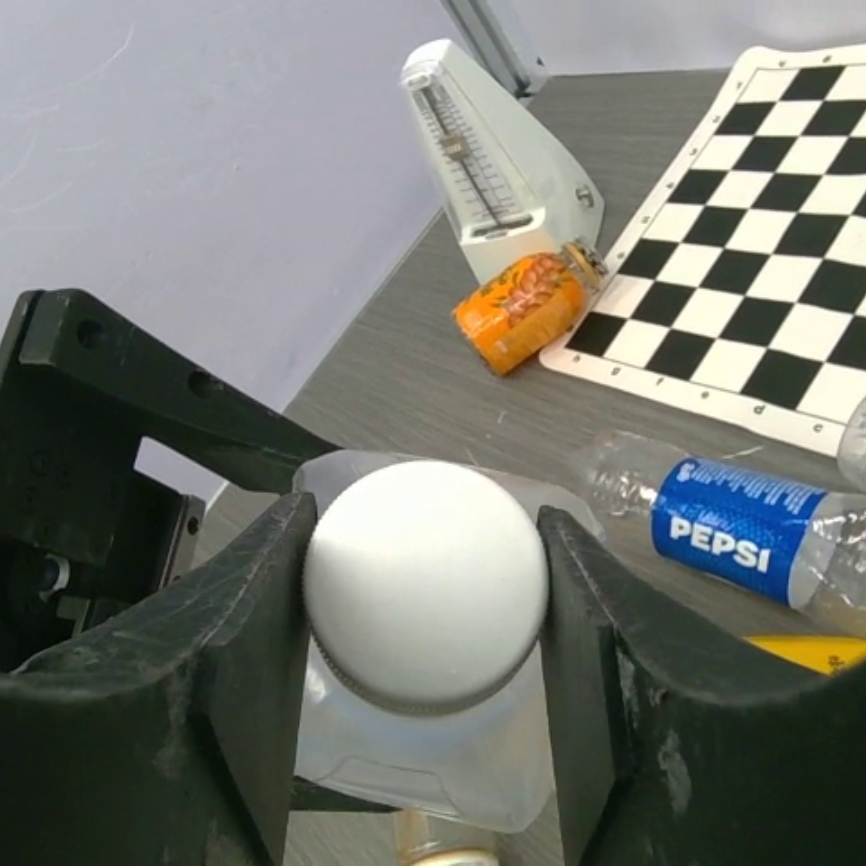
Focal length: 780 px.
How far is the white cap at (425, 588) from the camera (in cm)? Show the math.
Actual span ≈ 3.9 cm
Endpoints: (425, 460), (425, 709)
Span in pixels = 709 − 460 = 249 px
Depth = focal length × actual span / span in pixels = 780 × 3.9 / 249 = 12.2 cm
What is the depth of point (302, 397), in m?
0.747
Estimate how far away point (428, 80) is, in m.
0.531
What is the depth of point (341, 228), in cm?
81.1
